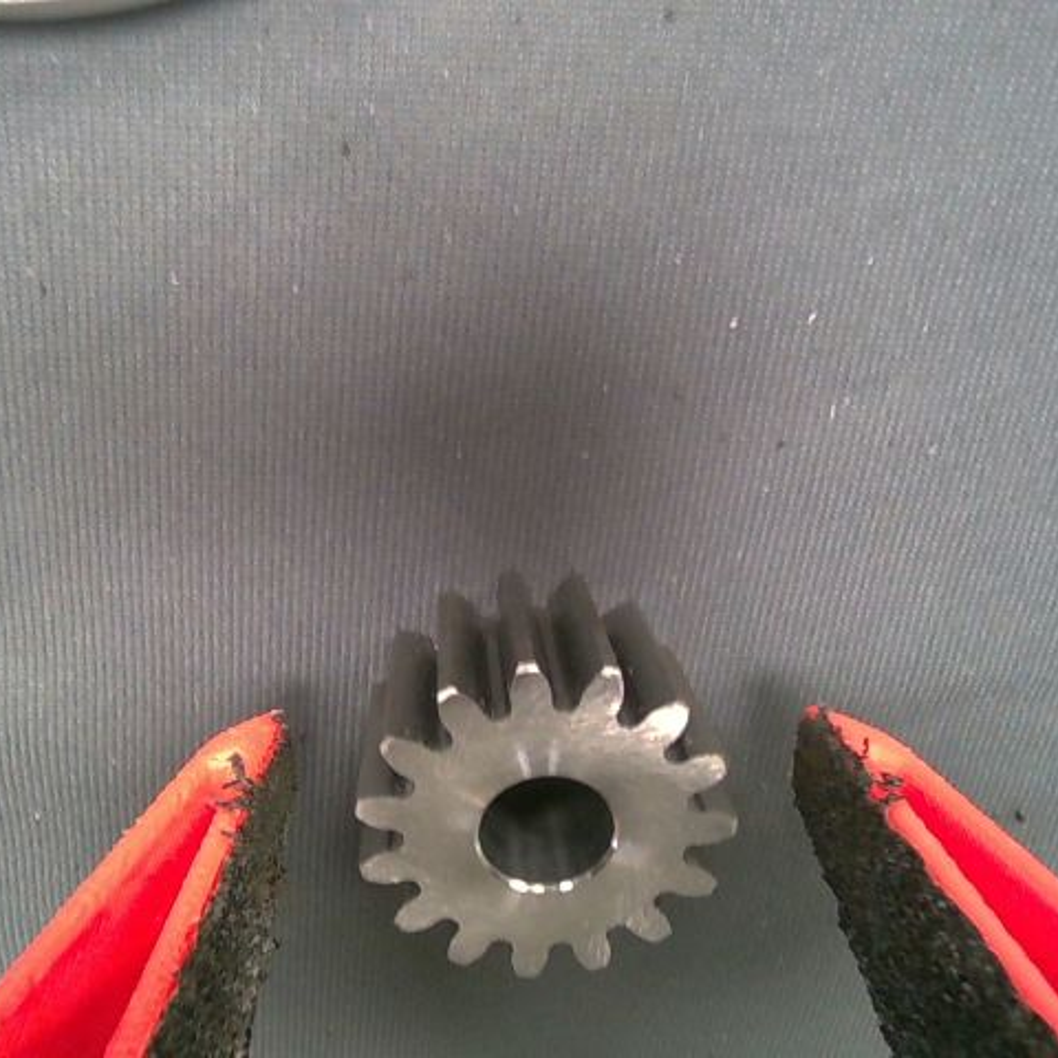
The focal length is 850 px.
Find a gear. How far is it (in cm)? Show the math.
Position in the image: (545, 765)
Opposite edges: (360, 775), (721, 775)
Size in the image = 721 - 360 = 361 px
Actual size: about 4.2 cm
Depth = focal length * actual size / size in the image = 850 * 4.2 / 361 = 9.9 cm
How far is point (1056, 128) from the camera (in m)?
0.092
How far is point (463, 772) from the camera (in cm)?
9.6
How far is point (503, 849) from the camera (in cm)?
10.4
